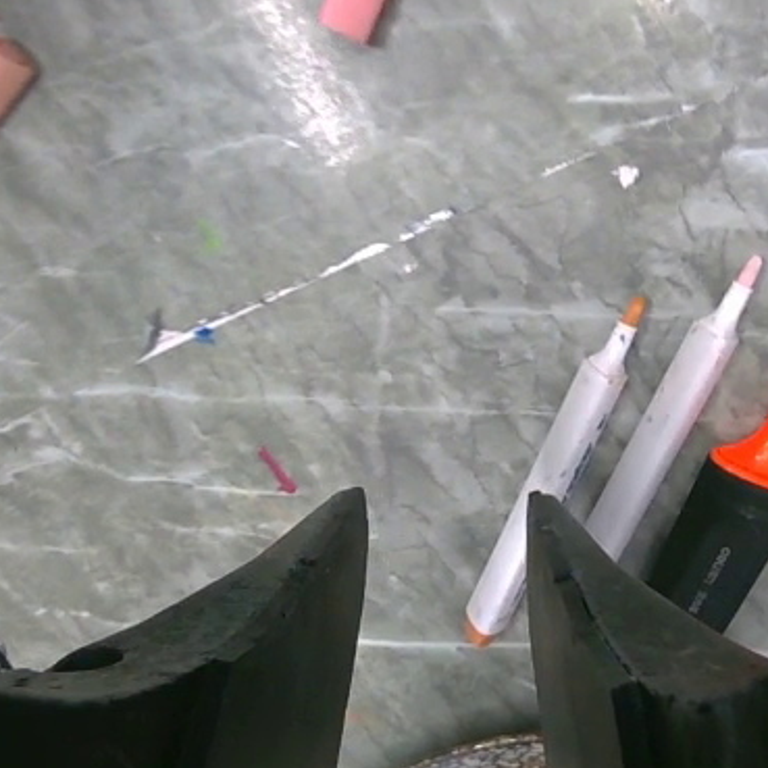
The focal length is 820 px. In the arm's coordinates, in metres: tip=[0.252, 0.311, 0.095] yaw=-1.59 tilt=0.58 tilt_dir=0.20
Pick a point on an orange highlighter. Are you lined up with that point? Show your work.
Orange highlighter: pixel (750, 492)
Where the gripper would land: (497, 384)
Gap right in the picture ≈ 0.067 m
Gap up in the picture ≈ -0.021 m
Picture right, in the arm's axes = (cos(yaw), sin(yaw)) = (cos(-1.59), sin(-1.59)) = (-0.019, -1.000)
Picture up, in the arm's axes = (-sin(yaw), cos(yaw)) = (1.000, -0.019)
Move = gap right · picture right + gap up · picture up = 0.067 · (-0.019, -1.000) + (-0.021) · (1.000, -0.019) = (-0.022, -0.067) m
Goal = tip + move = (0.252, 0.311) + (-0.022, -0.067) = (0.230, 0.244) m
Length of the move = √((-0.022)² + (-0.067)²) = 0.071 m
Lined up (within 0.02 m)? 0.071 ≥ 0.02, so no
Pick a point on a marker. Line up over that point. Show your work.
Marker: pixel (602, 377)
Where the gripper would land: (497, 384)
Gap right in the picture ≈ 0.028 m
Gap up in the picture ≈ 0.006 m
Picture right, in the arm's axes = (cos(yaw), sin(yaw)) = (cos(-1.59), sin(-1.59)) = (-0.019, -1.000)
Picture up, in the arm's axes = (-sin(yaw), cos(yaw)) = (1.000, -0.019)
Move = gap right · picture right + gap up · picture up = 0.028 · (-0.019, -1.000) + 0.006 · (1.000, -0.019) = (0.005, -0.028) m
Goal = tip + move = (0.252, 0.311) + (0.005, -0.028) = (0.257, 0.283) m
Length of the move = √(0.005² + (-0.028)²) = 0.028 m
Lined up before moving (within 0.02 m)? 0.028 ≥ 0.02, so no
